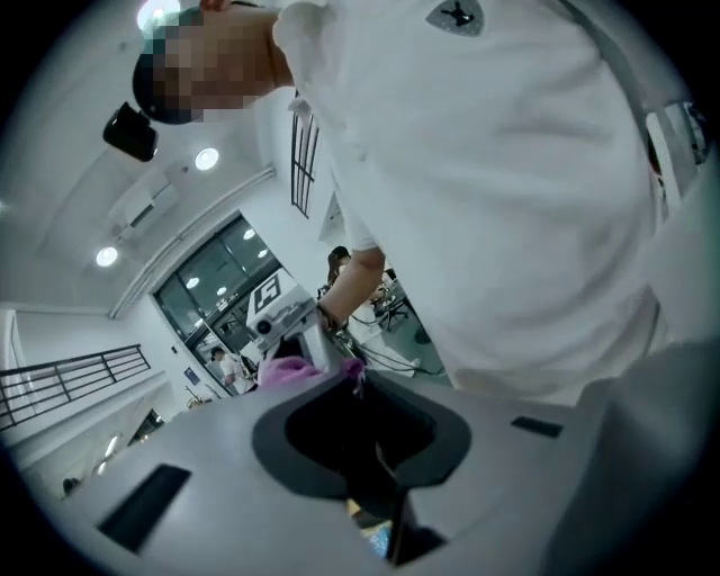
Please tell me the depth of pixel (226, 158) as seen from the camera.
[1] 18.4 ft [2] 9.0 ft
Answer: 2
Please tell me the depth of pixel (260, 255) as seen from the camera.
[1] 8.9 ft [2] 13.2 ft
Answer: 2
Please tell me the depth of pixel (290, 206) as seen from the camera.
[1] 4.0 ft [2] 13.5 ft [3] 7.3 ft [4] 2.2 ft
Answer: 2
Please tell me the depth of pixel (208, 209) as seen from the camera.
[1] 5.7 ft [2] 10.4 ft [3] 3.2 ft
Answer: 2
